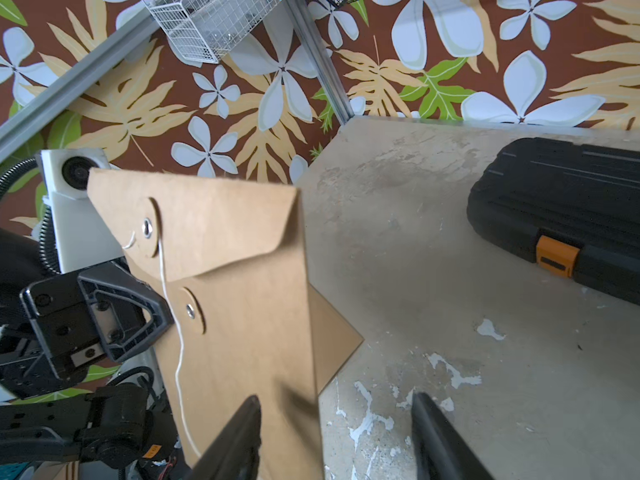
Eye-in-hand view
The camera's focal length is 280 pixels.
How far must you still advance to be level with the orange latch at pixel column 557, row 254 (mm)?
218 millimeters

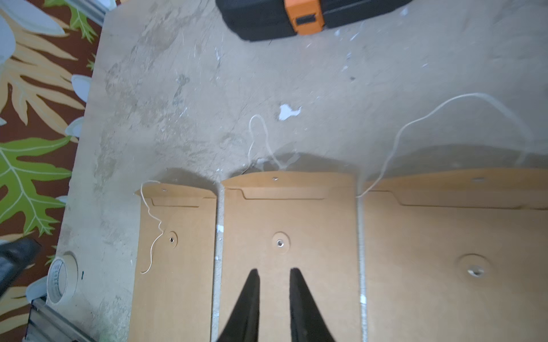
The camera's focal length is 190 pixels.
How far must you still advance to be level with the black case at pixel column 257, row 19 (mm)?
239 millimeters

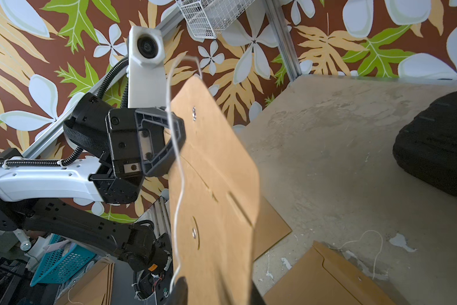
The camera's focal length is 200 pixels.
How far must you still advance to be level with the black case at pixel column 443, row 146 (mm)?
220 millimeters

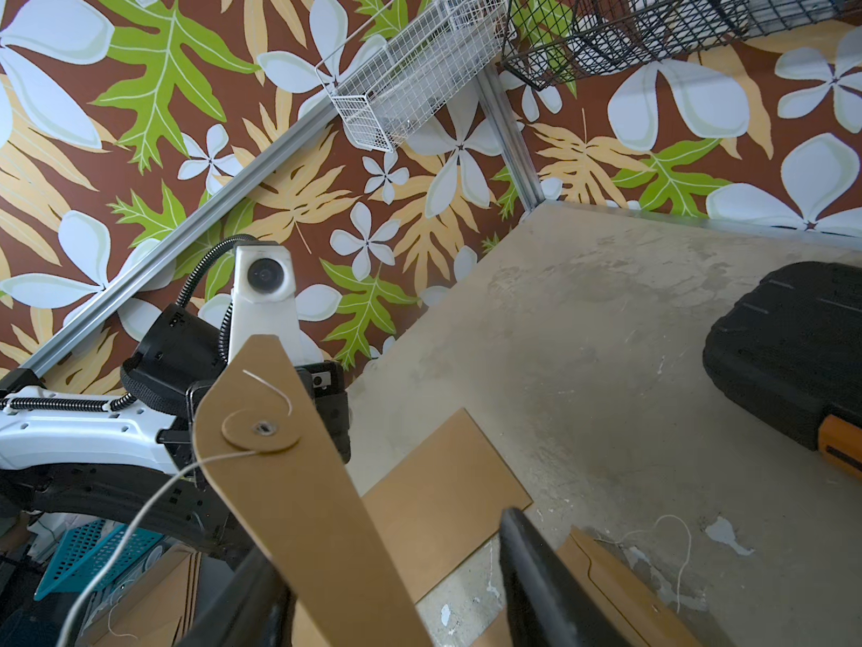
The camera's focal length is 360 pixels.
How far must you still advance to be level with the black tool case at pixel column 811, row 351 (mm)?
203 millimeters

